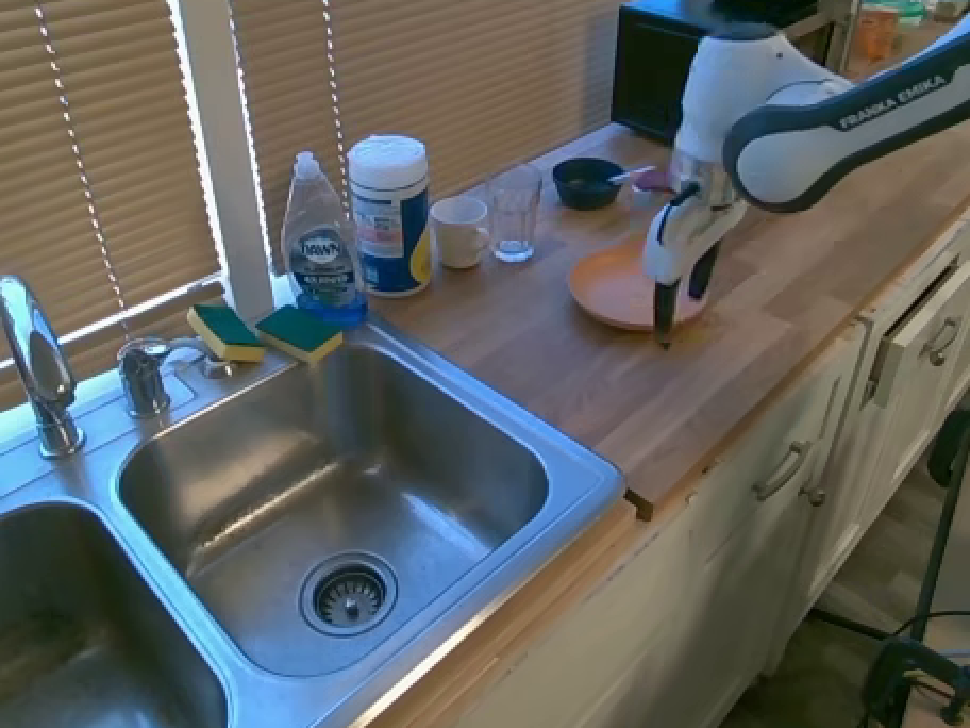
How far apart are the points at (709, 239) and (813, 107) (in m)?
0.25
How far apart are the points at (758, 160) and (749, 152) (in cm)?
1.1
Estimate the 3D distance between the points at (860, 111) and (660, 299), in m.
0.34
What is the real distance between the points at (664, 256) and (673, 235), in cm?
2.6
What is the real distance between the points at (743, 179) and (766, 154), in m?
0.03
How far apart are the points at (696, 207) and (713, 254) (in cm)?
14.0
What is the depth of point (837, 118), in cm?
71.6
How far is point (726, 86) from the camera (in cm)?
83.5
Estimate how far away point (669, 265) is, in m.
0.89
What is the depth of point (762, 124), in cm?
75.3
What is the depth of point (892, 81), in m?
0.69
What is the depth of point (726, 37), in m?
0.83
